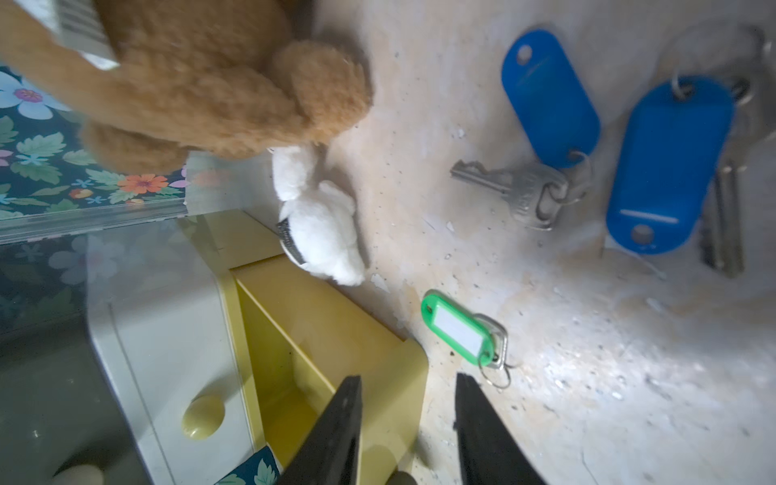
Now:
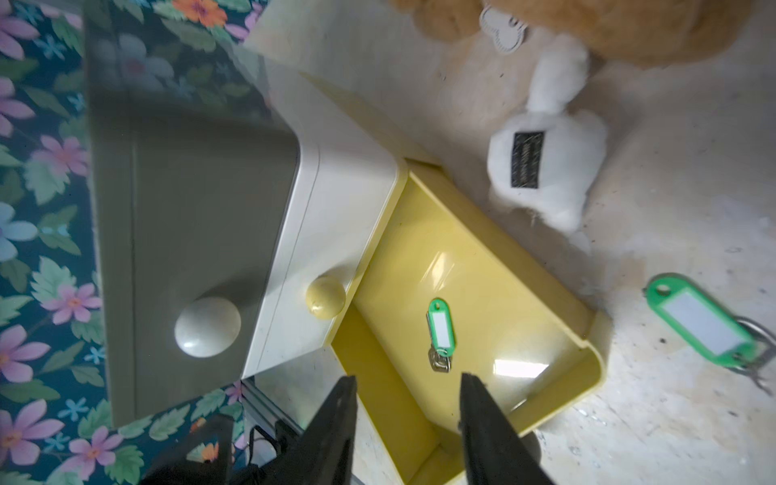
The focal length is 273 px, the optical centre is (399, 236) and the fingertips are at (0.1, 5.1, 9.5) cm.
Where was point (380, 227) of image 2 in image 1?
[238, 332]
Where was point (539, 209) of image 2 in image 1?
[324, 274]
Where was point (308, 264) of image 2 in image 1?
[170, 397]
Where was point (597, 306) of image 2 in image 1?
[409, 336]
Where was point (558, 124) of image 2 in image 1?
[293, 208]
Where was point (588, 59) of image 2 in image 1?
[307, 148]
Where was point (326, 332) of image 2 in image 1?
[251, 435]
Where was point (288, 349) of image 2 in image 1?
[210, 471]
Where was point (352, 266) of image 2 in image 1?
[230, 374]
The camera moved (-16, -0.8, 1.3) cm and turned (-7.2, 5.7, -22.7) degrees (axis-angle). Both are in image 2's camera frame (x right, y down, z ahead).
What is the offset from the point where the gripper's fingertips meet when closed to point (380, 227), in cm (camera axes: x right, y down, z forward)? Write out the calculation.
Match in image 1: (238, 332)
Lens distortion: small
Without the rotation = (238, 332) rotated by (7.2, -5.7, 22.7) degrees = (184, 224)
Shift in x = 184 - 380 = -196 px
Pixels from centre = 184 - 399 = -215 px
Depth = (focal length · move right - pixels from centre · move ahead) / shift = (273 · (-16) - (-215) · 1.3) / (-196) = (-4368 - (-279.5)) / (-196) = -4088.5 / (-196) = 20.9 cm
Right of the camera = (x - centre x) · depth / focal length = (380 - 399) · 20.9 / 273 = -1.5 cm
Down from the camera = (y - centre y) · depth / focal length = (227 - 236) · 20.9 / 273 = -0.7 cm
From the fingertips = (right, down, depth) - fingertips = (-1.5, -0.7, 20.9) - (0.1, 5.1, 9.5) = (-1.6, -5.8, 11.4) cm
Between the fingers? no
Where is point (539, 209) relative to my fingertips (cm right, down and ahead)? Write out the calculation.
Match in image 1: (324, 274)
Lens distortion: small
Without the rotation = (324, 274) rotated by (7.2, -5.7, 22.7) degrees = (292, 203)
Shift in x = 292 - 539 = -247 px
Pixels from centre = 292 - 399 = -107 px
Depth = (focal length · move right - pixels from centre · move ahead) / shift = (273 · (-16) - (-107) · 1.3) / (-247) = (-4368 - (-139.1)) / (-247) = -4228.9 / (-247) = 17.1 cm
Right of the camera = (x - centre x) · depth / focal length = (539 - 399) · 17.1 / 273 = 8.8 cm
Down from the camera = (y - centre y) · depth / focal length = (209 - 236) · 17.1 / 273 = -1.7 cm
From the fingertips = (right, down, depth) - fingertips = (8.8, -1.7, 17.1) - (0.1, 5.1, 9.5) = (8.7, -6.8, 7.6) cm
Between the fingers? no
